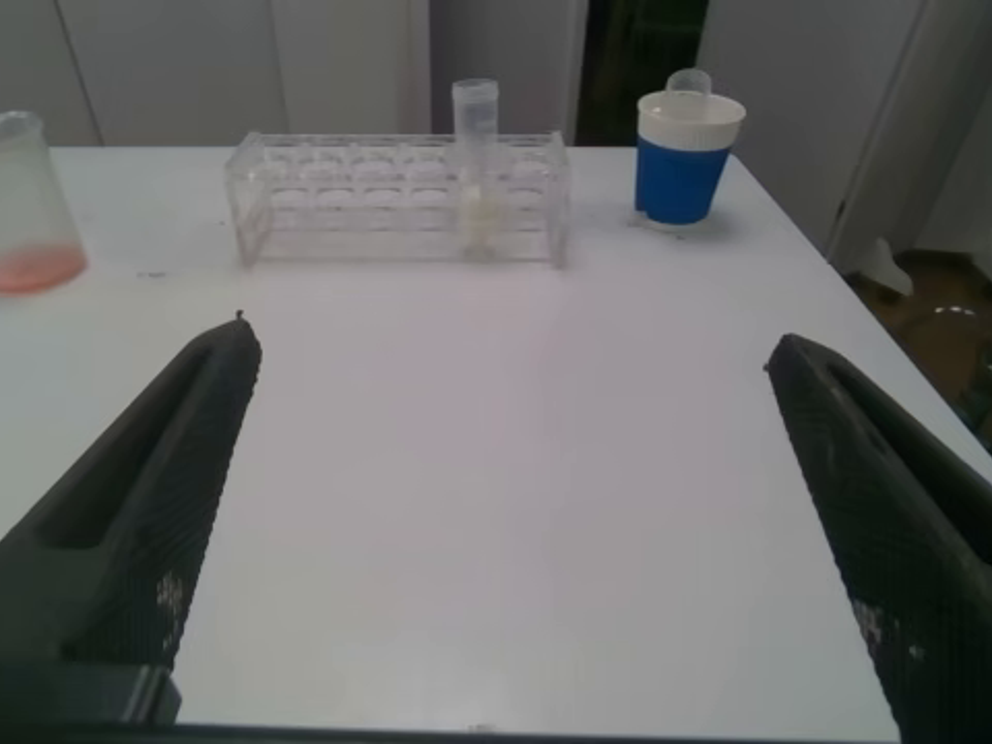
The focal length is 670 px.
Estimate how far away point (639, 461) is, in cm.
34.0
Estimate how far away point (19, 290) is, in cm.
46.7
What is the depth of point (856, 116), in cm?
144.4
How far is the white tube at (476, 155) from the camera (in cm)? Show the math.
Actual span ≈ 12.2 cm
Opposite edges: (474, 79), (481, 258)
Apparent span = √((481 − 474)² + (258 − 79)²) = 179 px
Depth = focal length × actual span / apparent span = 670 × 12.2 / 179 = 45.7 cm
